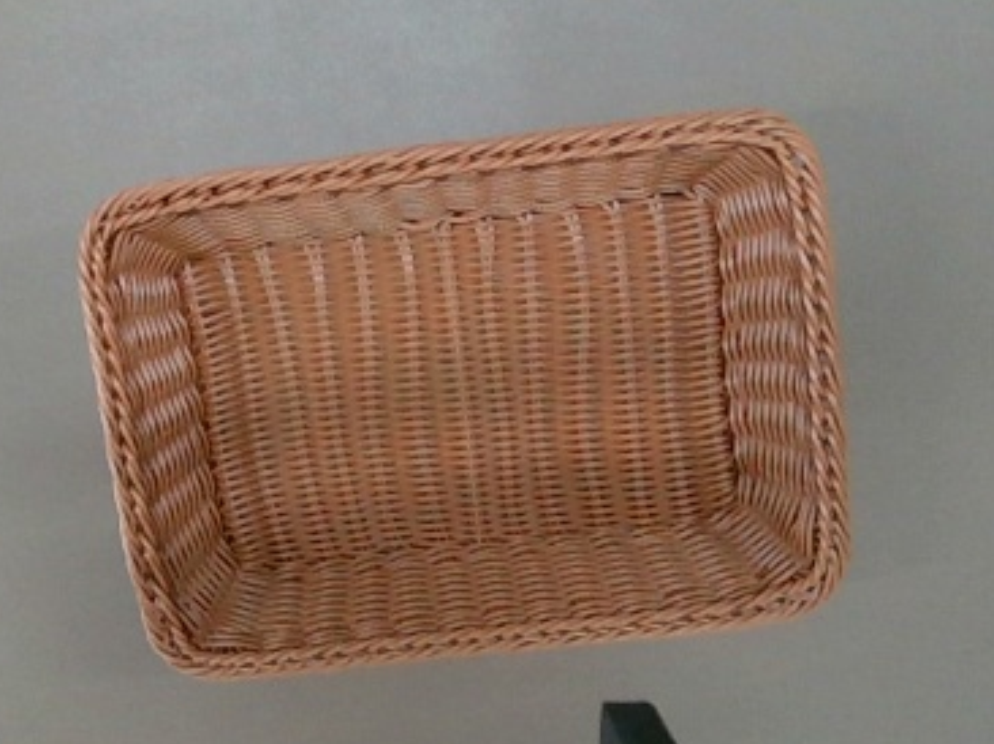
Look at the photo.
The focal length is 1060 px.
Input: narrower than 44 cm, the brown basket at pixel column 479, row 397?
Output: Yes.
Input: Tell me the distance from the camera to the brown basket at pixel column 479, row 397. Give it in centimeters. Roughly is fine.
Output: Around 56 cm.
